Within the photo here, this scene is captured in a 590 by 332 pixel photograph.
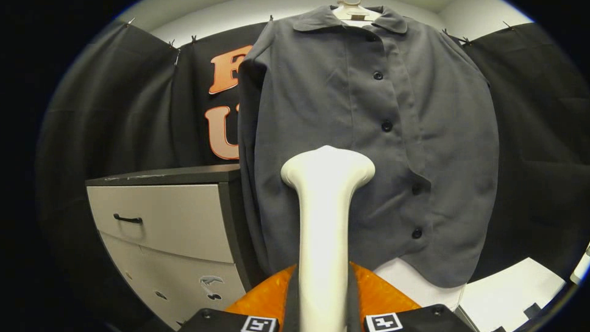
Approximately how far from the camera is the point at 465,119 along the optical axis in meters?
0.236

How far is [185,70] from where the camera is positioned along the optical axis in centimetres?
104.7

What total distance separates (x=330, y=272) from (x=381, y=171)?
0.191 meters

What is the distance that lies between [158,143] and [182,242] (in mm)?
976

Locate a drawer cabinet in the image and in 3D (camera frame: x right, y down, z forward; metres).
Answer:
[170, 230], at (-0.241, 0.130, 0.306)

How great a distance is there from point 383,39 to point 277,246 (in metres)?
0.449

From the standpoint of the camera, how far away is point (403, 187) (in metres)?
0.245

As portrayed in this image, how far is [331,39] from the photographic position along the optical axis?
11.47 inches

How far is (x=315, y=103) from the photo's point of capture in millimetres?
285

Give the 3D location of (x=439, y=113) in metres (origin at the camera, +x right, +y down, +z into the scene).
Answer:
(0.230, -0.108, 0.254)

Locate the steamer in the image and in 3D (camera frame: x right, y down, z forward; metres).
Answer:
[325, 243], at (0.020, 0.061, 0.127)

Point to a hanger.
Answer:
(354, 10)

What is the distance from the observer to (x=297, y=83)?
0.293m

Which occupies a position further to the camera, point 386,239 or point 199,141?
point 199,141

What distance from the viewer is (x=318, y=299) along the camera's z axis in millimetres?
92

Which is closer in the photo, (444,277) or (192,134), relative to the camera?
(444,277)

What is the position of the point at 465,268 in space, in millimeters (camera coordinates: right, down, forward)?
(288, 198, 201)

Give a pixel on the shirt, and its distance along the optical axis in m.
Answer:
(367,140), 0.269 m

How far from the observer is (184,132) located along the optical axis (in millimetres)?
1066

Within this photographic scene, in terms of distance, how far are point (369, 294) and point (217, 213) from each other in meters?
0.261

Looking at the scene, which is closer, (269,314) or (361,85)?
(269,314)
